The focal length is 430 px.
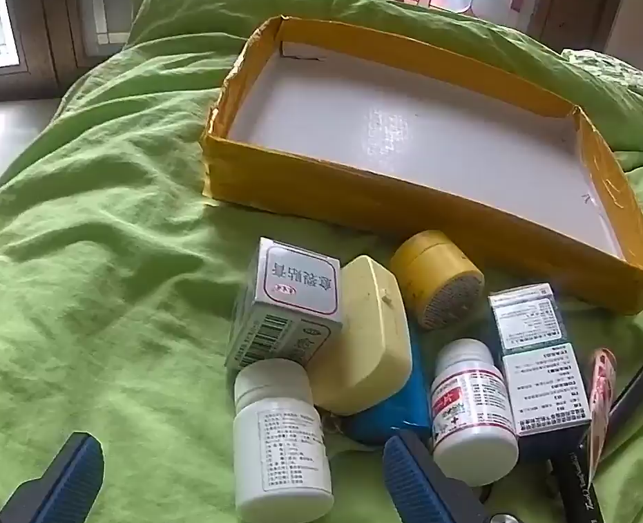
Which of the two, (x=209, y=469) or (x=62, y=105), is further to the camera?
(x=62, y=105)

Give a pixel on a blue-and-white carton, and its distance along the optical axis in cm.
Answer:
(536, 360), 16.6 cm

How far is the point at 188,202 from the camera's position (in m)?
0.231

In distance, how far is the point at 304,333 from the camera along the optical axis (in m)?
0.152

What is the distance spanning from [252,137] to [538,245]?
7.47 inches

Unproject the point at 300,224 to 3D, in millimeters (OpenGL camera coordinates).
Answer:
(-11, 20, -233)

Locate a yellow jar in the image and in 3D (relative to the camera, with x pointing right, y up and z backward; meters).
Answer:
[436,278], at (0.053, -0.006, -0.189)

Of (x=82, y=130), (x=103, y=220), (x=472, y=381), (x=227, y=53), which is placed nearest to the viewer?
(x=472, y=381)

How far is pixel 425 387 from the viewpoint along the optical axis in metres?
0.179

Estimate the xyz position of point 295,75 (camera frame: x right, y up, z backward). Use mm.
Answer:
(-16, 162, -347)

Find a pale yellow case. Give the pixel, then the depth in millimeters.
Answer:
(367, 347), 157 millimeters

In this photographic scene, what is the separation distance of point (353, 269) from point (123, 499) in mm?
134

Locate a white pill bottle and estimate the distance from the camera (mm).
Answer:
[281,450], 127 mm

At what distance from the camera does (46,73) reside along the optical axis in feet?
3.685

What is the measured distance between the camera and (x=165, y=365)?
165mm

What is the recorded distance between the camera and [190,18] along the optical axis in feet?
1.174

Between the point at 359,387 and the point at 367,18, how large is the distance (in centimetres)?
38.8

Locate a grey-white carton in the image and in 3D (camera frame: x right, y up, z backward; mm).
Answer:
(288,305), at (-11, -15, -145)

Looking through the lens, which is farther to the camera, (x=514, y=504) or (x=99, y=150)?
(x=99, y=150)

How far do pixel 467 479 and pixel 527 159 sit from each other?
284 mm

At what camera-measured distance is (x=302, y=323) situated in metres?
0.148

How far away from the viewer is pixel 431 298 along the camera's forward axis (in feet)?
0.622
